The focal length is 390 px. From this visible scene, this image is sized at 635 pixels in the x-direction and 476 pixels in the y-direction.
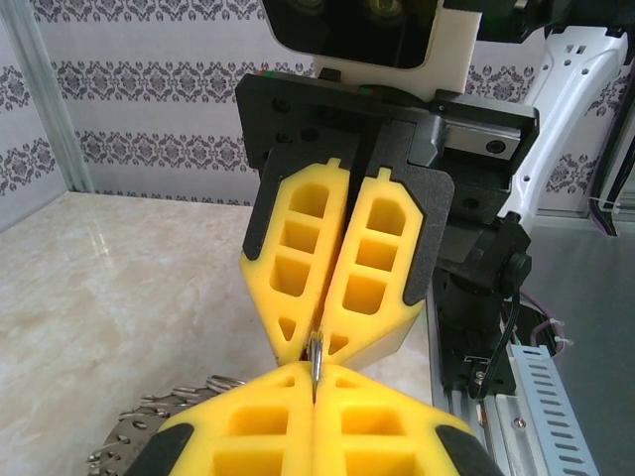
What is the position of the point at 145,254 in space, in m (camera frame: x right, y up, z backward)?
(-0.255, -0.020, -0.599)

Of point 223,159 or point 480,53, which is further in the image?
point 223,159

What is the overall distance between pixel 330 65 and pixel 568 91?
13.09 inches

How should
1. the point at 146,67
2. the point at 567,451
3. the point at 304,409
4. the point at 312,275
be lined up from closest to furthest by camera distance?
1. the point at 304,409
2. the point at 312,275
3. the point at 567,451
4. the point at 146,67

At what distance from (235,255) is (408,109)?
1.628 feet

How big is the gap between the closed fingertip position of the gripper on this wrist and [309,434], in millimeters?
32

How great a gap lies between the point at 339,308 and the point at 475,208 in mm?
76

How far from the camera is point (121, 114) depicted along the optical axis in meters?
0.76

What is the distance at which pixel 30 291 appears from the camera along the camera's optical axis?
53.0cm

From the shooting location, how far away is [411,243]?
0.11 metres

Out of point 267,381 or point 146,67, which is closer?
point 267,381

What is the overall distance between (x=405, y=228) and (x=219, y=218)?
2.001 feet

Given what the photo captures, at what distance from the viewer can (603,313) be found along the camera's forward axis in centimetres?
47.2

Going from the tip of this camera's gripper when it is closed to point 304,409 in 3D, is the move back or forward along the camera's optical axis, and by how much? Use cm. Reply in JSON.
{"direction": "back", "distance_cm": 2.4}

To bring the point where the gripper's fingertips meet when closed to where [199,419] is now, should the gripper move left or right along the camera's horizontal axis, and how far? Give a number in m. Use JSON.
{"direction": "left", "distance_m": 0.020}

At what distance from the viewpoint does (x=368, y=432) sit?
0.07 m

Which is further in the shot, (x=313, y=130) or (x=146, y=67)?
(x=146, y=67)

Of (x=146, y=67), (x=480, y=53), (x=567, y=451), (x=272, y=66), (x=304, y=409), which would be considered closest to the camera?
(x=304, y=409)

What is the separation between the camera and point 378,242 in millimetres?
110

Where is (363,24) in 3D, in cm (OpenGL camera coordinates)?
(1.4, 5.6, -9.9)

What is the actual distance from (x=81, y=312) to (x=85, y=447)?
0.644 feet

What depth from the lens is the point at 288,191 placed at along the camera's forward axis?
0.12 m

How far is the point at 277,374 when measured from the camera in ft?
0.28

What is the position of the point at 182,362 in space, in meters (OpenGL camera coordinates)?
(-0.140, -0.132, -0.424)

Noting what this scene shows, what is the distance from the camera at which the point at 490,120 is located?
12.8 cm

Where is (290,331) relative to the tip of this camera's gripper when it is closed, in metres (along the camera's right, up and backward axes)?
(-0.007, 0.009, -0.017)

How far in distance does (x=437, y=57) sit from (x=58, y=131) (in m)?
0.89
